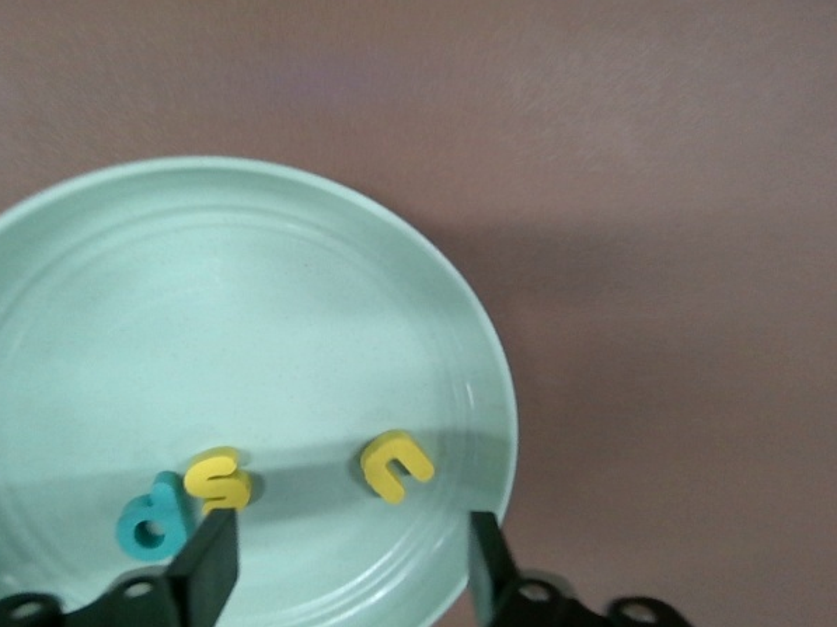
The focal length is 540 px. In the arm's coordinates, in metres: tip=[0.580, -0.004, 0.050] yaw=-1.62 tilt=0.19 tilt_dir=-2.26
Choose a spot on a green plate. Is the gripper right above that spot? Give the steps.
Green plate: at (150, 307)
Where the gripper would land: (343, 468)
Error right in the picture: about -0.063 m
Error up in the picture: about 0.065 m
Picture right, in the arm's axes = (cos(yaw), sin(yaw)) = (cos(-1.62), sin(-1.62)) = (-0.049, -0.999)
Picture up, in the arm's axes = (-sin(yaw), cos(yaw)) = (0.999, -0.049)
Move = error right * picture right + error up * picture up = -0.063 * (-0.049, -0.999) + 0.065 * (0.999, -0.049) = (0.068, 0.060) m
New position = tip + move = (0.580, -0.004) + (0.068, 0.060) = (0.648, 0.056) m
Distance to move = sqrt(0.068^2 + 0.060^2) = 0.091 m
Lined up (within 0.02 m)? 0.091 >= 0.02, so no
